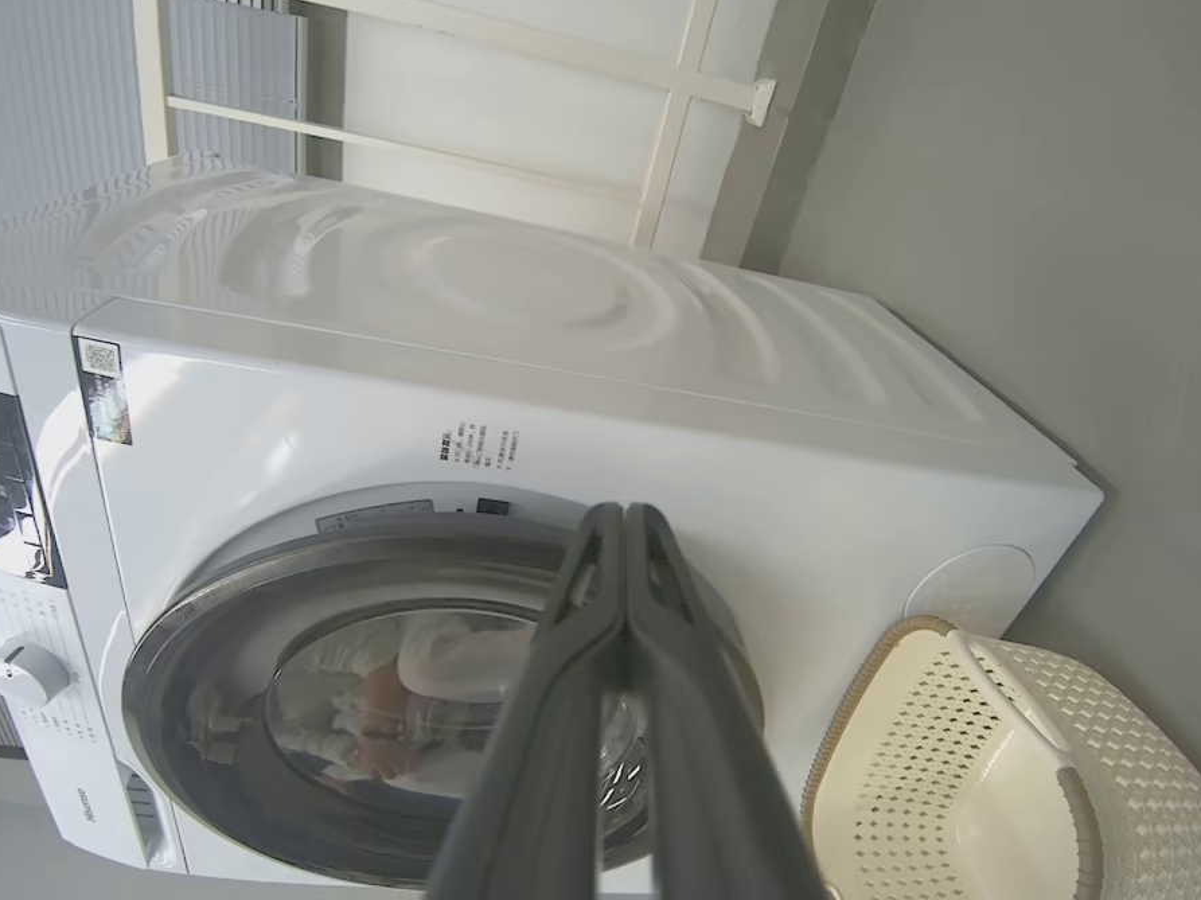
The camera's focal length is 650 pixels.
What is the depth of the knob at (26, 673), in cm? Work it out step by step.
Real size ≈ 4.9 cm
Endpoints: (2, 645), (50, 700)
Size in pixels = √((50 - 2)² + (700 - 645)²) = 73 px
Depth = focal length × real size / size in pixels = 650 × 4.9 / 73 = 43.6 cm
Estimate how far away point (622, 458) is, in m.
0.392
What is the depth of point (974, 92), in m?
0.680
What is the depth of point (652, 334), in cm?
50.0
